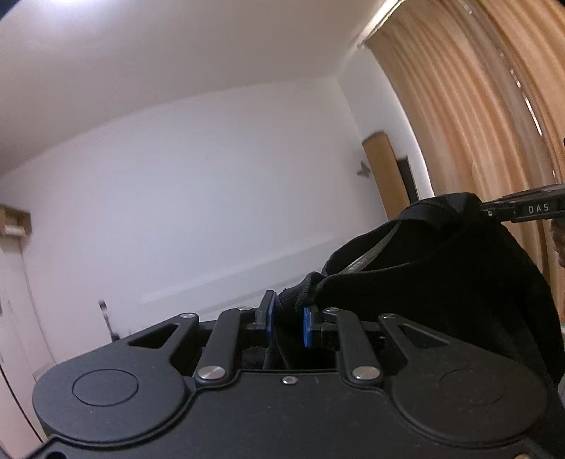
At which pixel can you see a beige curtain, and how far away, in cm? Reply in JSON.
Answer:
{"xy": [477, 117], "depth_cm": 116.5}

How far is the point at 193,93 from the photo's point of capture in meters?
1.989

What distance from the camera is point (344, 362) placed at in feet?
0.209

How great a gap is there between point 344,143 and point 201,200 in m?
1.376

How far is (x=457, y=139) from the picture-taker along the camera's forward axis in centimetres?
136.2

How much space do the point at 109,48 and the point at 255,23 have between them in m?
1.072

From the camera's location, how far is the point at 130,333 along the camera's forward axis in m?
1.690

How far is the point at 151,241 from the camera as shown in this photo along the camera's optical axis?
71.90 inches

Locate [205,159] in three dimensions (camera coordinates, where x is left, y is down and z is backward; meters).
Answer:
(0.678, -0.572, -1.996)

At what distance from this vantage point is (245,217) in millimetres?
2027

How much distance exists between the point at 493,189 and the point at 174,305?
233.0 cm

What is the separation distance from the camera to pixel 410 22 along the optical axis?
125.6cm

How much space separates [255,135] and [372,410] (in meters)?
2.260

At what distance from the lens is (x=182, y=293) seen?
71.50 inches

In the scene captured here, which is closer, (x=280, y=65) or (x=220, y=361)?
(x=220, y=361)

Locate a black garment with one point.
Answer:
(441, 282)

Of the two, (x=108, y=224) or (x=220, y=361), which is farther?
(x=108, y=224)

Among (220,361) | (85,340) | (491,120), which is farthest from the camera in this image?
(85,340)

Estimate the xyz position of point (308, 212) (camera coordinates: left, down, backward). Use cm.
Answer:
(-15.3, -14.6, -215.7)
